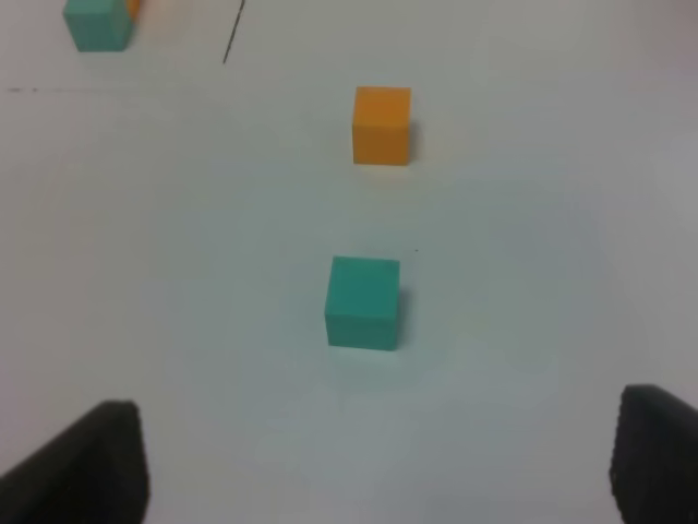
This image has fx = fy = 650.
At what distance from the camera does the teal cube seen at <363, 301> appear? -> Roughly 370 millimeters.
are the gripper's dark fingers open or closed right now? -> open, spread wide apart
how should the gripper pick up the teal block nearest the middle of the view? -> line the fingers up with two opposite sides of the block, close them gently, then lift straight up.
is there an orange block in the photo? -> yes, there's an orange block on the pale surface.
